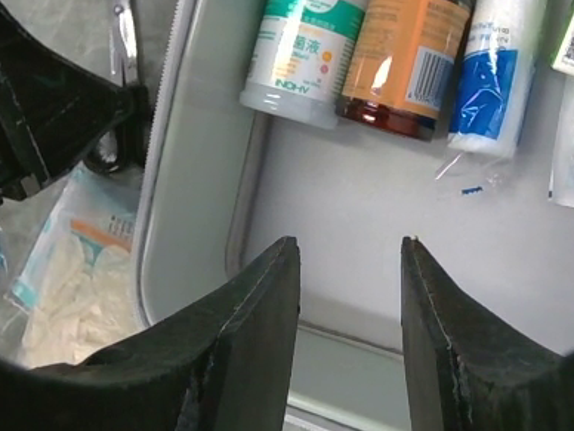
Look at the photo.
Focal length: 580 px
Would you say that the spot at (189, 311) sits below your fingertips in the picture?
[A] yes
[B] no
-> [A]
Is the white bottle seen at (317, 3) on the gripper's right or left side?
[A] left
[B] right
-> [A]
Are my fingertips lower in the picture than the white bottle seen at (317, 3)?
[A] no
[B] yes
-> [B]
